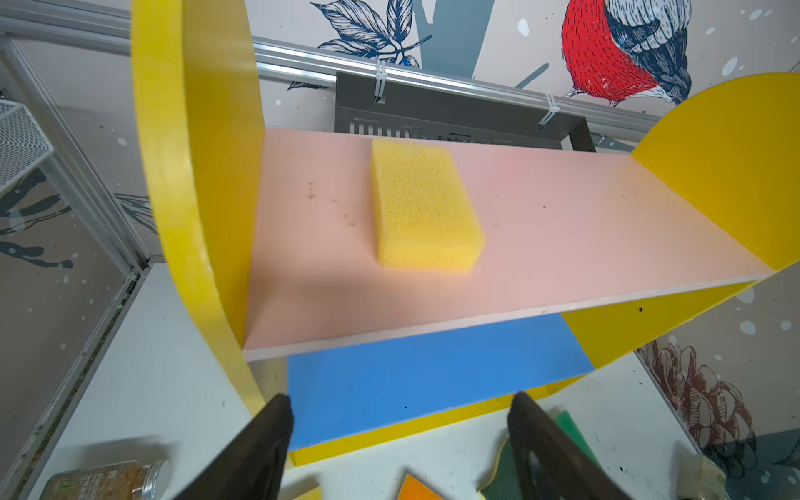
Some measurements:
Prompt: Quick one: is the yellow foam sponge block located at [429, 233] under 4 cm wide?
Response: no

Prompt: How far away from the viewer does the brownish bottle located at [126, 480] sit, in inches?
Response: 13.8 in

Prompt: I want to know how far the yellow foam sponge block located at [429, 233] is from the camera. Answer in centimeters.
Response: 17.7 cm

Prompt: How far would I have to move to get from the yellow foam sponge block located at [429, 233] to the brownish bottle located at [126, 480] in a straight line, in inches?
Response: 19.2 in

